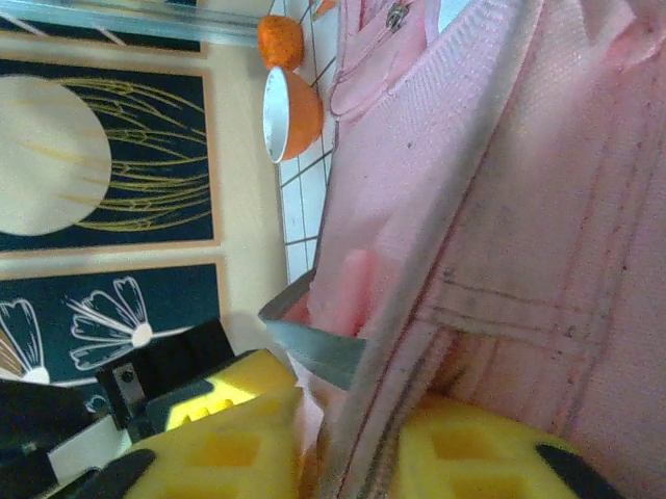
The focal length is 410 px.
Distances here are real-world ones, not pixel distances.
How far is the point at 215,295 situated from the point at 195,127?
31.2 centimetres

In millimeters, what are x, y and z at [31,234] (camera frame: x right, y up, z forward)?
(-482, 31, 652)

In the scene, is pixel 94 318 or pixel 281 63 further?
pixel 94 318

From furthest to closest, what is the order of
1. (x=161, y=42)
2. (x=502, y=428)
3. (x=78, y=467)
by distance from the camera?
1. (x=161, y=42)
2. (x=78, y=467)
3. (x=502, y=428)

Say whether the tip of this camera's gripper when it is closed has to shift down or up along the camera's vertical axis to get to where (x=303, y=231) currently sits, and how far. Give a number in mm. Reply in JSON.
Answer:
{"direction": "up", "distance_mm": 69}

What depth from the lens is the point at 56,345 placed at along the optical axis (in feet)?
2.15

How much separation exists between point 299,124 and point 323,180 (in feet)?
0.27

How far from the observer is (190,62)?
757 millimetres

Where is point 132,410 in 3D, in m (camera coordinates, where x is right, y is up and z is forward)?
(-0.102, -0.080, 0.208)

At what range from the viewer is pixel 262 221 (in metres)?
0.79

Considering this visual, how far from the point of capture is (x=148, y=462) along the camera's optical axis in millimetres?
61

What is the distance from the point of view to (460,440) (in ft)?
0.23

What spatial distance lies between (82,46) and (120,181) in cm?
23.4

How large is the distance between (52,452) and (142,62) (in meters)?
0.73

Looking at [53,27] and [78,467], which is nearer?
[78,467]

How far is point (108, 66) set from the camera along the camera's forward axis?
2.305 ft

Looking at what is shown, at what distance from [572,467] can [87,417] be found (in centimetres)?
26.7

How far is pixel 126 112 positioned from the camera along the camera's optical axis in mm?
711

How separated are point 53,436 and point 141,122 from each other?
0.62 m

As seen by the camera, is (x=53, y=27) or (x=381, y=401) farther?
(x=53, y=27)

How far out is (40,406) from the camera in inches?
9.09

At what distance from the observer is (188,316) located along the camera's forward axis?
73.4 cm

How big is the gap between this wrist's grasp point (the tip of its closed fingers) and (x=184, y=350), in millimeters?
163

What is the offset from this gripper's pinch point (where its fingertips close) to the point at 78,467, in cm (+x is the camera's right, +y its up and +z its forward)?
(-11.2, -5.8, 8.3)

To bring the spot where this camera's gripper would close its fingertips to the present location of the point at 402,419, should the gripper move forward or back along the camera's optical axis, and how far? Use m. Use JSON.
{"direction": "back", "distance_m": 0.018}

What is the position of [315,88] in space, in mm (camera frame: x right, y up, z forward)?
(-22, 214, 532)

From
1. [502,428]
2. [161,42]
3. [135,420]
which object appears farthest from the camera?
[161,42]
